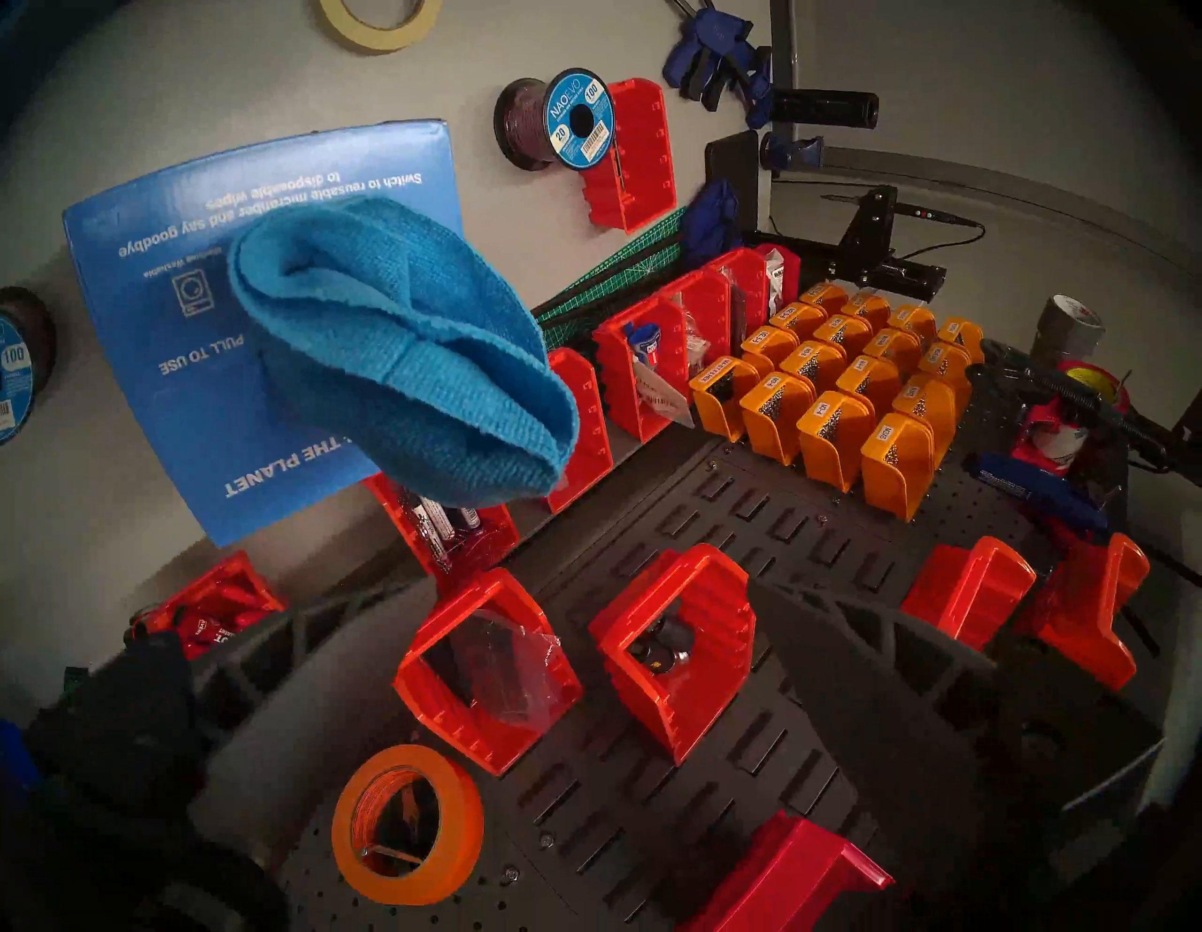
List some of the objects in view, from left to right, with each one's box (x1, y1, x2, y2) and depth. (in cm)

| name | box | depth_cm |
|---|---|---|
| blue cardboard box | [64, 120, 462, 545] | 19.0 |
| red plastic bin | [134, 551, 286, 660] | 32.3 |
| blue microfiber cloth | [229, 197, 578, 507] | 12.0 |
| masking tape roll | [332, 745, 484, 906] | 27.6 |
| red plastic bin | [363, 473, 520, 596] | 49.9 |
| red plastic bin | [393, 568, 583, 777] | 37.1 |
| wire spool | [494, 68, 614, 171] | 41.4 |
| red plastic bin | [544, 348, 614, 514] | 56.8 |
| red plastic bin | [580, 78, 677, 233] | 58.7 |
| red plastic bin | [589, 544, 755, 765] | 37.9 |
| red plastic bin | [593, 293, 689, 443] | 58.6 |
| red plastic bin | [658, 269, 731, 367] | 61.8 |
| red plastic bin | [678, 812, 894, 932] | 19.0 |
| red plastic bin | [704, 248, 769, 339] | 65.3 |
| red plastic bin | [755, 243, 801, 310] | 73.7 |
| red plastic bin | [901, 536, 1037, 651] | 25.3 |

